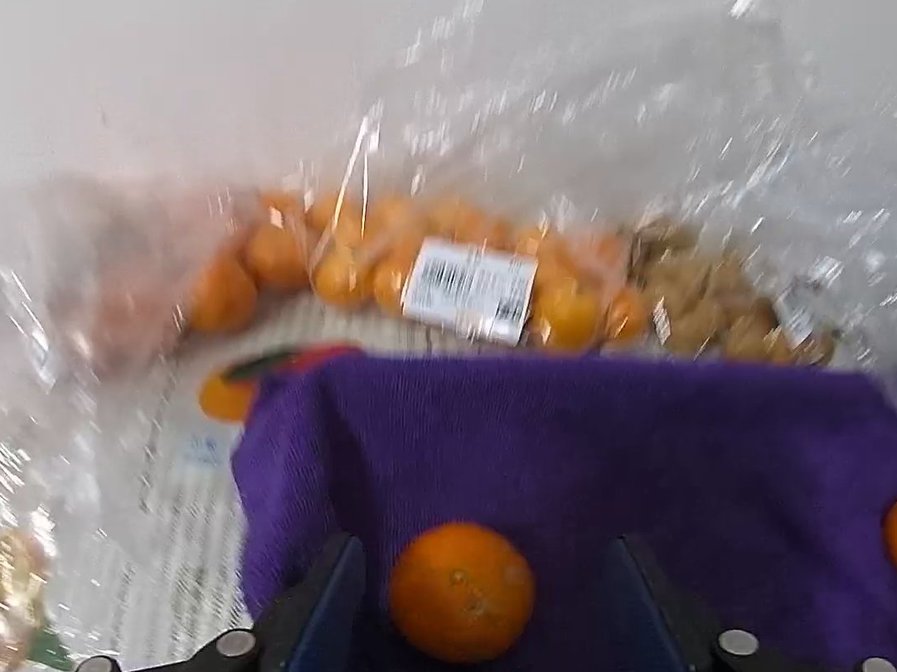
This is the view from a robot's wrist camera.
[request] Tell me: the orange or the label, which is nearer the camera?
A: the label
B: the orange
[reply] B
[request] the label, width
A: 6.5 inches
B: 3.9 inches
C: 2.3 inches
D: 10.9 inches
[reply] C
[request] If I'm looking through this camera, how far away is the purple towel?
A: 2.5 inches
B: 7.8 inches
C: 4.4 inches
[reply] B
